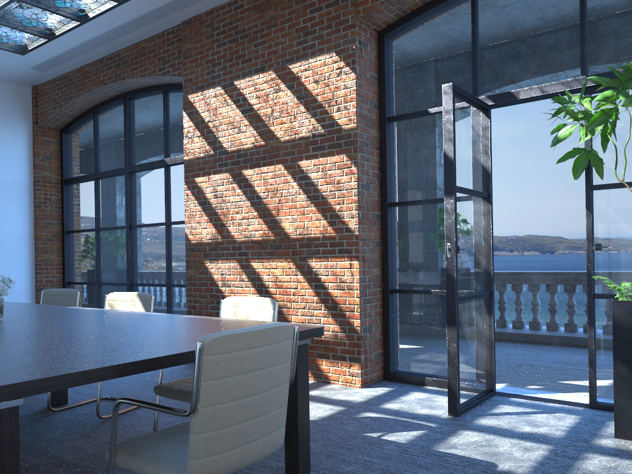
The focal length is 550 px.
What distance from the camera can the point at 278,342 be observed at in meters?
2.22

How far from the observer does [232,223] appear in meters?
5.95

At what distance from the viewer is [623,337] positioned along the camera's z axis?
3468 millimetres

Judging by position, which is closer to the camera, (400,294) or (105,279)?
(400,294)

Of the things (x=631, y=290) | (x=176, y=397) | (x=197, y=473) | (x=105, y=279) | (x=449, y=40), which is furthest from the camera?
(x=105, y=279)

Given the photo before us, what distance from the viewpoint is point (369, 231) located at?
16.7ft

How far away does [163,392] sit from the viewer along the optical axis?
339cm

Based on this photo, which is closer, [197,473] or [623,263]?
[197,473]

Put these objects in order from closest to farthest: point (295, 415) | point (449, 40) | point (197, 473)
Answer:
point (197, 473), point (295, 415), point (449, 40)

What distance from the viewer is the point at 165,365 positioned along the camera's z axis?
2.16 m

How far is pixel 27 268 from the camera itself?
28.2 feet

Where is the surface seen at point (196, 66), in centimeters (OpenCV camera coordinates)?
(-137, -221, 628)

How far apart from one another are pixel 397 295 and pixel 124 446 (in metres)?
3.37

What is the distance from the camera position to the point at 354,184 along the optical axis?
16.3 feet

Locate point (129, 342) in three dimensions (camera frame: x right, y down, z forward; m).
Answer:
(-0.86, 0.39, 2.52)

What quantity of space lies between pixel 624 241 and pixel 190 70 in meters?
4.84

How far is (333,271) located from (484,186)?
5.07ft

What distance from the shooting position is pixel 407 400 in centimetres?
450

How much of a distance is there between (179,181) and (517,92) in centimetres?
443

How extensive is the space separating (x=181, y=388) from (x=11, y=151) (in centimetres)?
683

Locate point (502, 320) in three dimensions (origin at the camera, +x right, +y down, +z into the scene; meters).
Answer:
(2.74, 0.91, 8.01)

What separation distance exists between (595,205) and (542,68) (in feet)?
3.93

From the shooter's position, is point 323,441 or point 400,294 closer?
point 323,441
